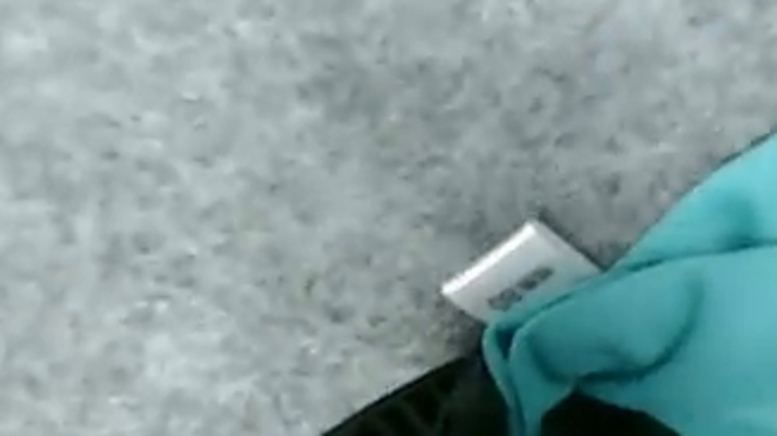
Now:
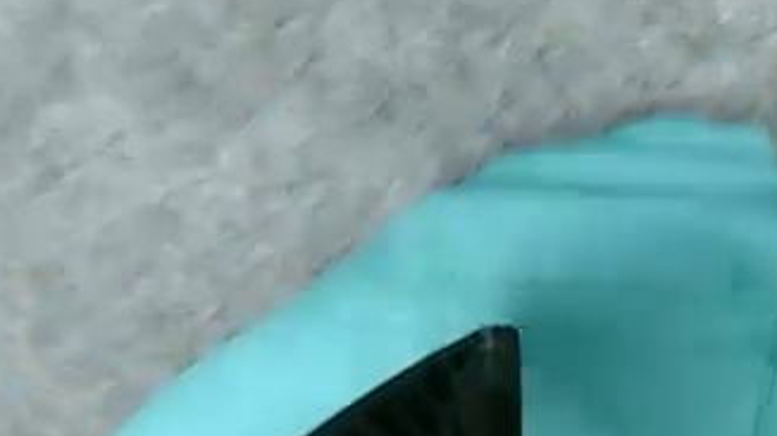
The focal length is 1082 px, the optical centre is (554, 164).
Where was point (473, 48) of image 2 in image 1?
out of view
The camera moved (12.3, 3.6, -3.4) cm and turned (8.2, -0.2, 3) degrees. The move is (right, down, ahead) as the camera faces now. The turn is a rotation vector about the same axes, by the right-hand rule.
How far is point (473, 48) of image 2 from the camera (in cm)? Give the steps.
In image 1: out of view, so can't triangulate
Depth by eye: about 14.2 cm
